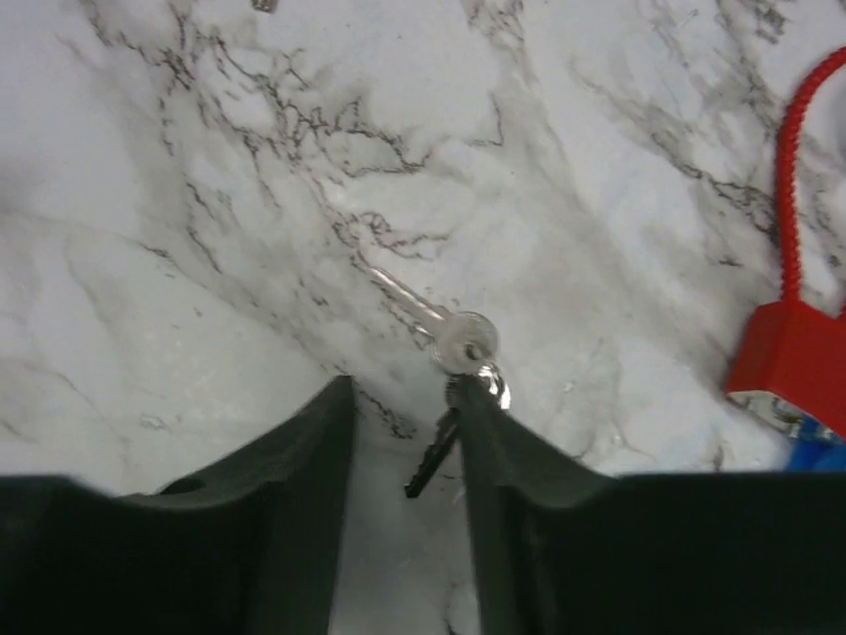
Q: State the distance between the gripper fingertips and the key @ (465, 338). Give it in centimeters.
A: about 2.5 centimeters
